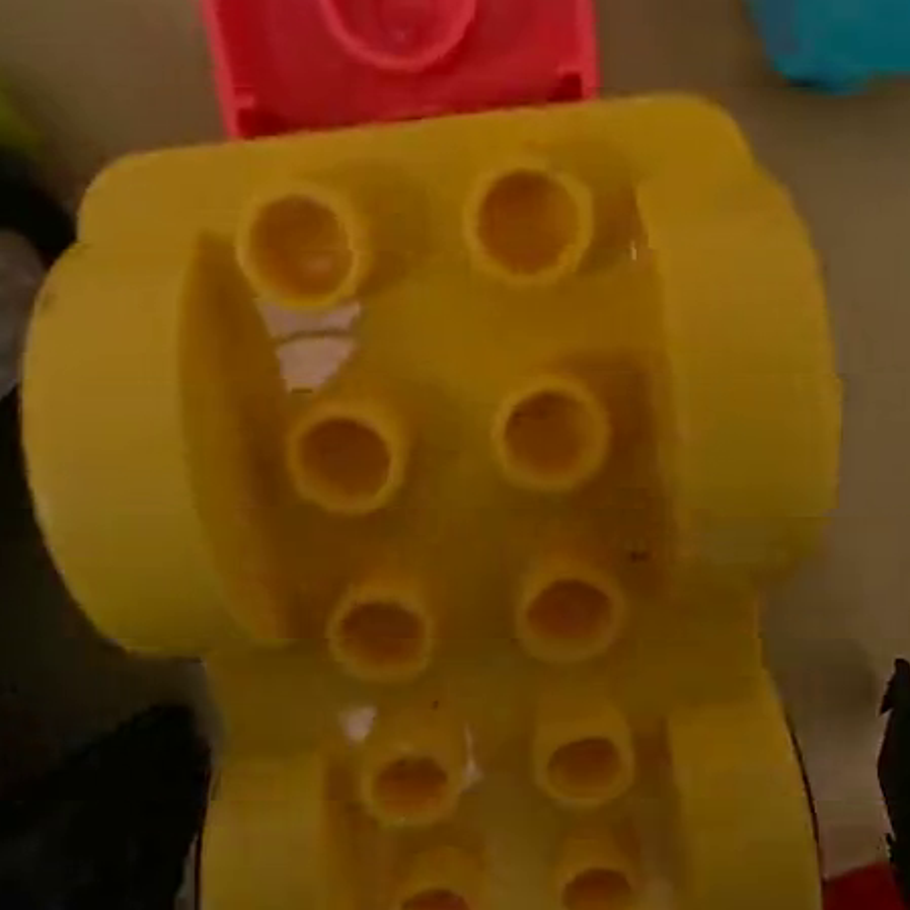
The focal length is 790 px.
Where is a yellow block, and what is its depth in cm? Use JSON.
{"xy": [463, 554], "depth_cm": 6.4}
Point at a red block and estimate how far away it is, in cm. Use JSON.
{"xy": [323, 39], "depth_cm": 6.7}
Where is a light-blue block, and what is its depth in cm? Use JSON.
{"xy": [846, 23], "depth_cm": 6.8}
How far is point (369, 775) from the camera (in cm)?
6.7
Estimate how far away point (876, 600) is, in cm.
10.0
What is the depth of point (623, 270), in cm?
5.9
